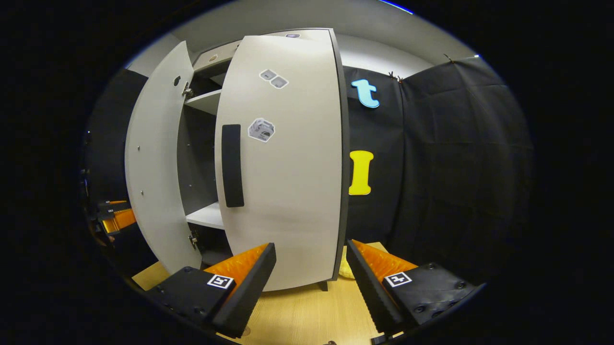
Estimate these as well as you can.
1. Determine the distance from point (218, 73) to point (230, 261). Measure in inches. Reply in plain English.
The vector from point (218, 73) to point (230, 261) has a length of 26.3 inches.
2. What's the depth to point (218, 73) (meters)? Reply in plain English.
The distance between the lens and point (218, 73) is 0.384 meters.
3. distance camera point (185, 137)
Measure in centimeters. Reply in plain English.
The camera sees point (185, 137) at a depth of 38.2 centimeters.
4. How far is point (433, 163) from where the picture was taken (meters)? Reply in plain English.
Along the camera's viewing axis, point (433, 163) is 0.724 meters out.
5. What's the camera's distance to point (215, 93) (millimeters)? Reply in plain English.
From the lens, point (215, 93) is about 337 millimeters away.
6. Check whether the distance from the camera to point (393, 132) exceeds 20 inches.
Yes
